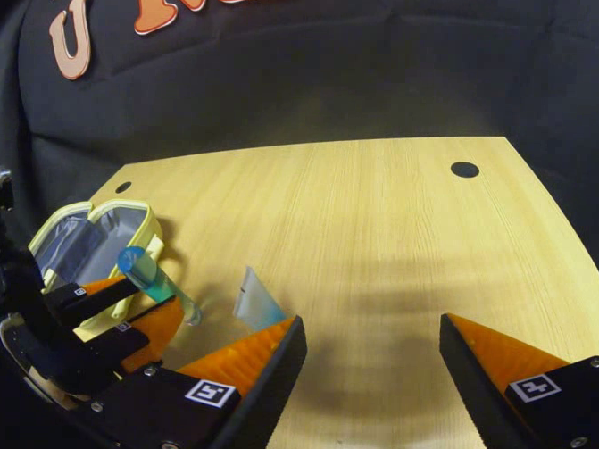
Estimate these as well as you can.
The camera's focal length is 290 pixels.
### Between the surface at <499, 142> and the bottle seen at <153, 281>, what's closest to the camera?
The bottle seen at <153, 281> sits closer.

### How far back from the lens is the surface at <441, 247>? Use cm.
It's 34.5 centimeters away.

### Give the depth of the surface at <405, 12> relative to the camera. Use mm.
About 315 millimeters.

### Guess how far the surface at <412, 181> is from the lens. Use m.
Approximately 0.452 meters.

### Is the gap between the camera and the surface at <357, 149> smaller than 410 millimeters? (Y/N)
N.

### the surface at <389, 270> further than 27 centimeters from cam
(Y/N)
Y.

